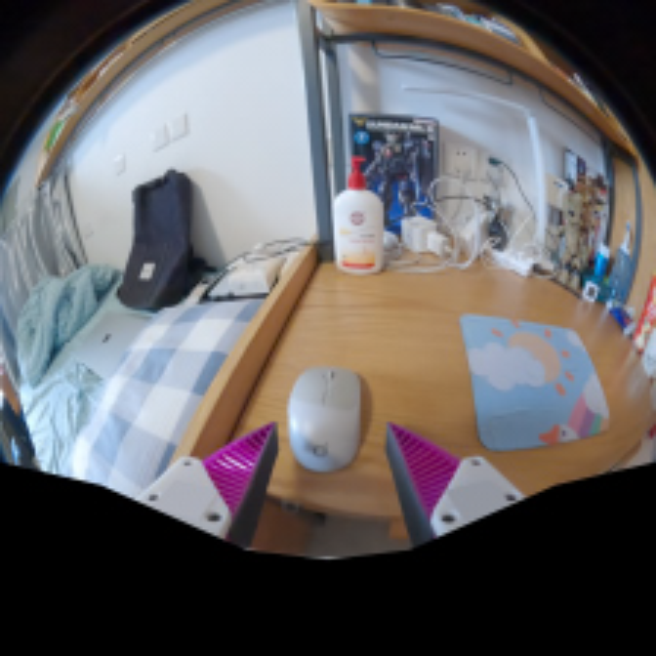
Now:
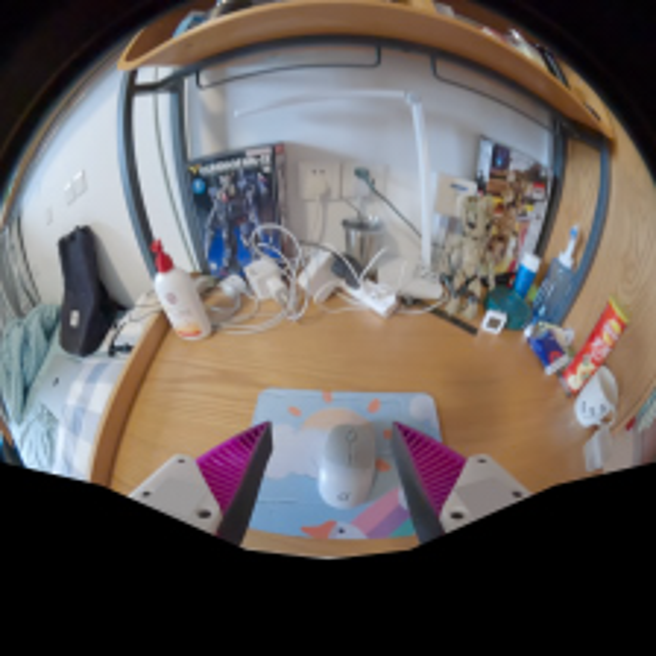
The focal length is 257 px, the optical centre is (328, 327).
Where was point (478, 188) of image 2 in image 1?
[570, 188]
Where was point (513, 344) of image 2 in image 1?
[602, 311]
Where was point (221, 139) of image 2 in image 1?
[372, 104]
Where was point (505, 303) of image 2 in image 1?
[593, 280]
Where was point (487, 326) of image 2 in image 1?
[586, 294]
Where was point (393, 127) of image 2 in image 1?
[512, 131]
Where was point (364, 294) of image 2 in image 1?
[509, 255]
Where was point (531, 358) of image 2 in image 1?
[614, 323]
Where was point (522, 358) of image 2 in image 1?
[609, 323]
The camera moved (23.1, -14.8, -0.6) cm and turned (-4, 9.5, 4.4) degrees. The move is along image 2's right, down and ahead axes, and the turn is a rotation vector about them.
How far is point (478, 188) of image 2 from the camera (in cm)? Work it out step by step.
Same point in image 1: (570, 188)
Lens distortion: too large to triangulate
Depth by eye ≈ 40.5 cm
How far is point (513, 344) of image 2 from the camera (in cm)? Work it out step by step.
Same point in image 1: (602, 311)
Lens distortion: too large to triangulate
Depth by eye ≈ 42.4 cm
